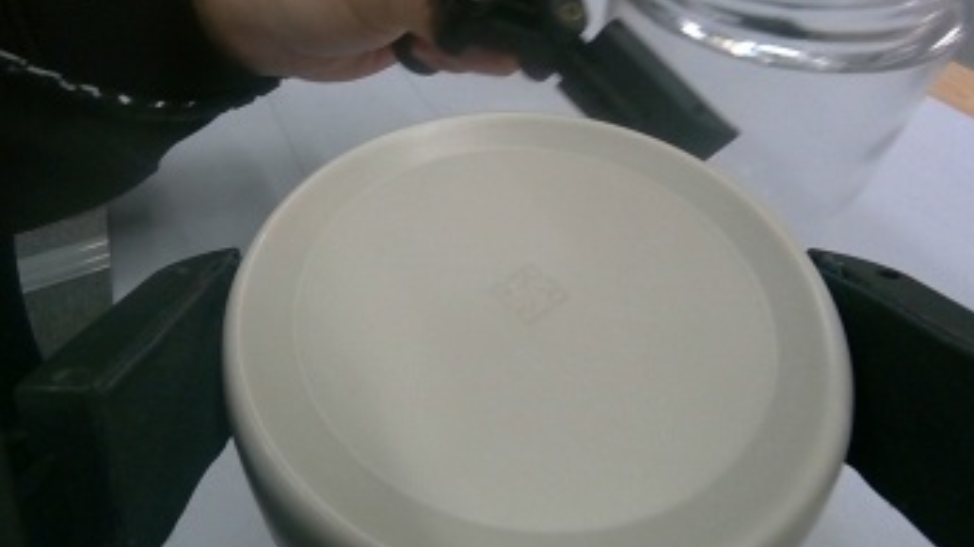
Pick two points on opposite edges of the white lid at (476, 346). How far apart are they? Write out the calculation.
True span ≈ 7.6 cm
Endpoints: (227, 346), (845, 346)
Apparent span = 845 - 227 = 618 px
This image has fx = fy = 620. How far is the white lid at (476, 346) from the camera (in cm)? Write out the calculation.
Distance = focal length * true span / apparent span = 620 * 7.6 / 618 = 7.6 cm
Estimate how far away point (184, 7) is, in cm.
22.8
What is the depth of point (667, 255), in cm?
8.6
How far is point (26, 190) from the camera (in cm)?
26.4
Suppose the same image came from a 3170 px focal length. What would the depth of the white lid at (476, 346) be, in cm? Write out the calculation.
Distance = focal length * true span / apparent span = 3170 * 7.6 / 618 = 39.0 cm
